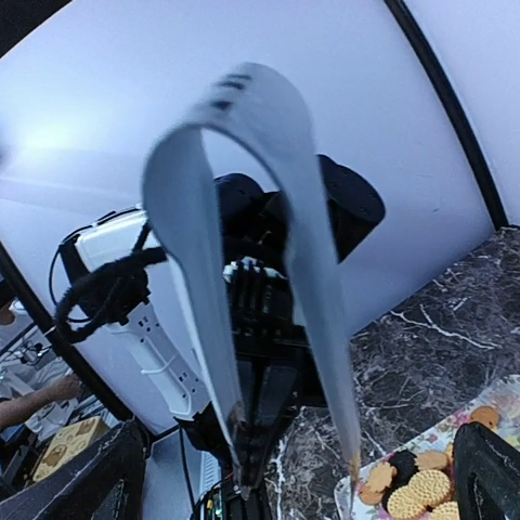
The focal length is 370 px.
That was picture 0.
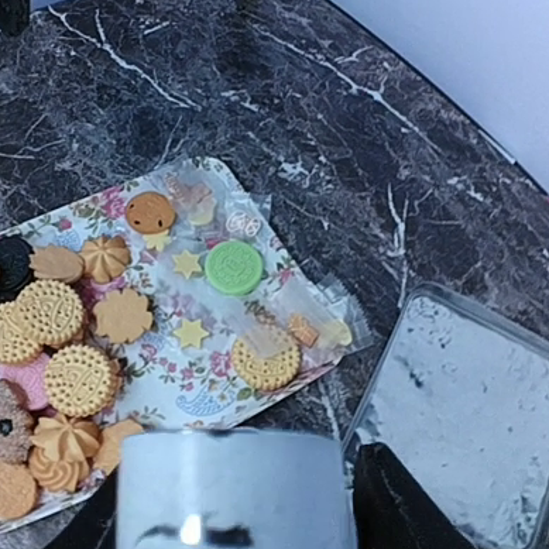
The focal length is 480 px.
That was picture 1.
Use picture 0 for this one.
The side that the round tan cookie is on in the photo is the right.
